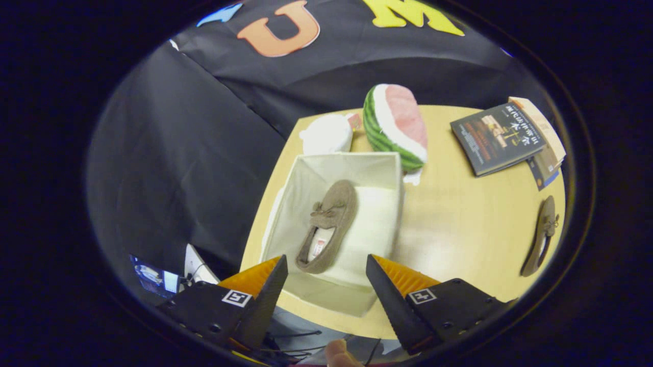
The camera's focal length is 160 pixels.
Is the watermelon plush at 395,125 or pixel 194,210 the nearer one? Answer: The watermelon plush at 395,125.
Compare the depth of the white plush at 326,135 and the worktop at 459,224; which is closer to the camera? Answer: The worktop.
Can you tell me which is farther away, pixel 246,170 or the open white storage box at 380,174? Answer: Pixel 246,170.
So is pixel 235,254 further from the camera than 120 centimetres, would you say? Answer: No.
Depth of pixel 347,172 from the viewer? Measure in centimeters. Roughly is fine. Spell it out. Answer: Thirty-one centimetres.
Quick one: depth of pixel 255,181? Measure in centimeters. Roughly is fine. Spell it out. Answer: Eighty-six centimetres.
